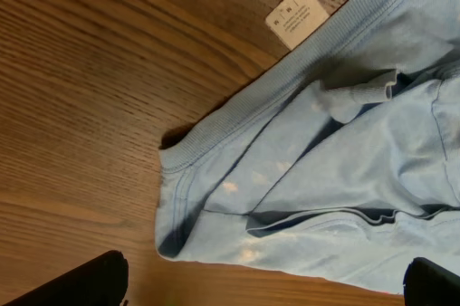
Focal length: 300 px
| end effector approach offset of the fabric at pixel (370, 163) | 121 mm |
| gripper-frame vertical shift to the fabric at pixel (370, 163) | 21 mm down |
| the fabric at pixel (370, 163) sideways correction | 75 mm right |
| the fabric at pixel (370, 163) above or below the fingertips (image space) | above |
